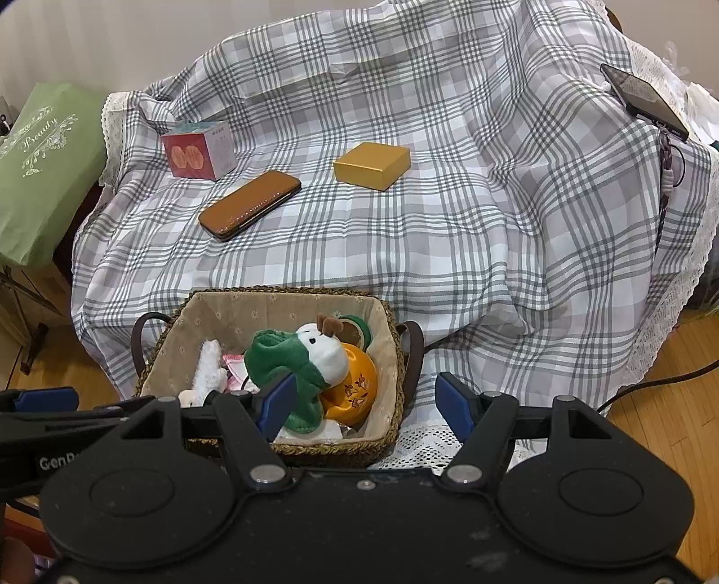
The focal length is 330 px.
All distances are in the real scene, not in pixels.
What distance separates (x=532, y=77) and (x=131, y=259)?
60.9 cm

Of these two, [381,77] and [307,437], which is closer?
[307,437]

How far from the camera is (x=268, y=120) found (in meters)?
0.571

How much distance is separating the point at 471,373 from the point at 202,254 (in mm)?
358

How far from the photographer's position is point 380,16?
42.3 cm

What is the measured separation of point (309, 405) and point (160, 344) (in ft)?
0.565

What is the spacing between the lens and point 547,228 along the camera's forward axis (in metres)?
0.313

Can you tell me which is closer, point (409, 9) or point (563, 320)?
point (563, 320)

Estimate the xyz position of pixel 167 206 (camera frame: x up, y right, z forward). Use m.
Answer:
(0.149, -0.332, 0.470)

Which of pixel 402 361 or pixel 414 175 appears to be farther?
pixel 414 175

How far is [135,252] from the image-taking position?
42.2 centimetres

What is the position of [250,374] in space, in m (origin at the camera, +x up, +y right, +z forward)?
(-0.062, -0.094, 0.251)

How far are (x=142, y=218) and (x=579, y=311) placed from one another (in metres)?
0.642

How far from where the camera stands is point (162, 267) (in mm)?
396

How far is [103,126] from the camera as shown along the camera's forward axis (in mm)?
438

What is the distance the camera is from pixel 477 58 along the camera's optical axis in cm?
46.0

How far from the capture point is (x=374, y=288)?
1.178 feet
